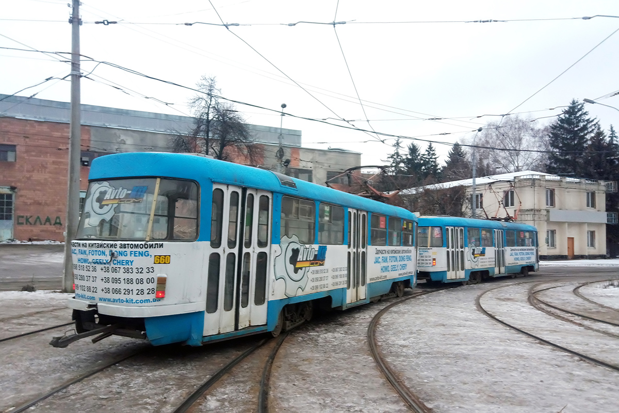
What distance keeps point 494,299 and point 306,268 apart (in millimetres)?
8259

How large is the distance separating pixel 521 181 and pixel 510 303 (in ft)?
103

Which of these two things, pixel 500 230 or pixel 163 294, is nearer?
pixel 163 294

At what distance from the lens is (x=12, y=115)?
3981cm

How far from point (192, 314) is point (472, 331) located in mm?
5525

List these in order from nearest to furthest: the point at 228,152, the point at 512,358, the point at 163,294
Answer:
the point at 163,294 < the point at 512,358 < the point at 228,152

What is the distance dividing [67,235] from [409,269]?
9.71 meters

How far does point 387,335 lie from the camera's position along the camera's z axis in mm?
8977

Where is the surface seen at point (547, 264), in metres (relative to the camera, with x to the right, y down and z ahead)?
(17.86, 4.36, 37.56)

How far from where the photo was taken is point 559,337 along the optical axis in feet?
29.5

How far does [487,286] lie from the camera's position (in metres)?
19.5

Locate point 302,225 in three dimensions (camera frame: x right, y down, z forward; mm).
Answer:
(-133, 335, 8883)

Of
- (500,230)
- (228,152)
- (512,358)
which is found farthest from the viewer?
(228,152)

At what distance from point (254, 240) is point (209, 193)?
1.16 meters

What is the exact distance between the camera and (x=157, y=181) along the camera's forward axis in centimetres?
635

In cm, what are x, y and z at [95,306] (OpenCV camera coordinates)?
(-266, 125, 623)

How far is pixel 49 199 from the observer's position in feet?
122

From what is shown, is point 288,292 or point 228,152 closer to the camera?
point 288,292

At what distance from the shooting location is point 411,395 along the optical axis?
5.45 meters

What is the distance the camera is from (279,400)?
17.1ft

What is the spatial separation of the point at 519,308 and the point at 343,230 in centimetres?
559

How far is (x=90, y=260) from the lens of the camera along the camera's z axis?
630cm

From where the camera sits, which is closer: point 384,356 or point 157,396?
point 157,396
